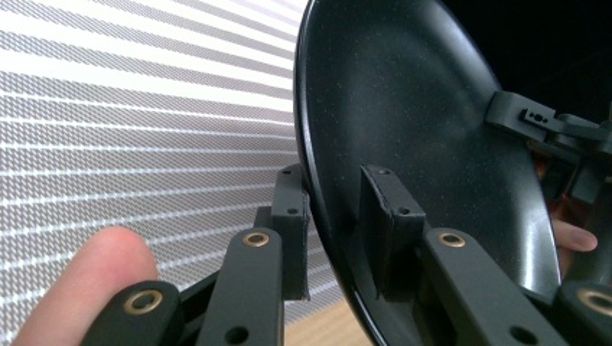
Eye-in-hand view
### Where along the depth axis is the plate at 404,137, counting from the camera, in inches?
6.9

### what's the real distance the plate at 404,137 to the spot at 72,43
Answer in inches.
7.3

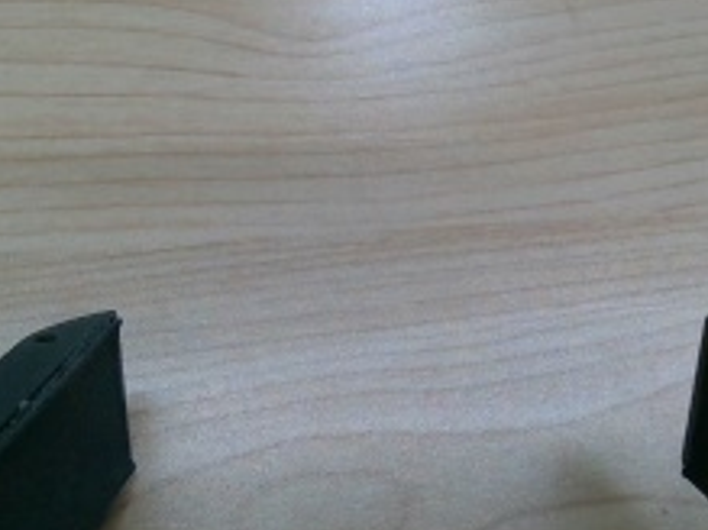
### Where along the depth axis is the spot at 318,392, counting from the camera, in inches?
4.4

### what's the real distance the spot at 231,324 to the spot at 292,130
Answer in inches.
1.7

